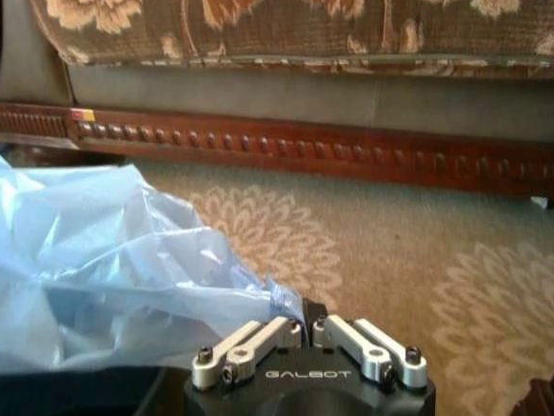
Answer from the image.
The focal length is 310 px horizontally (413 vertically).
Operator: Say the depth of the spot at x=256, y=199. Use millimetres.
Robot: 753 mm
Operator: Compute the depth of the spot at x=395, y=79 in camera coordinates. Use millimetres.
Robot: 571 mm
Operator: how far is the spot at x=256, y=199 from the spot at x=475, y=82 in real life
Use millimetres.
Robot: 478 mm
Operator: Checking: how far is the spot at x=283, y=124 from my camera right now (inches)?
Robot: 25.3 in
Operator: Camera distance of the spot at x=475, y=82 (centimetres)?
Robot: 54.8 cm
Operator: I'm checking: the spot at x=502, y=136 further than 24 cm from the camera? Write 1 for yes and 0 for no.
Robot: 1
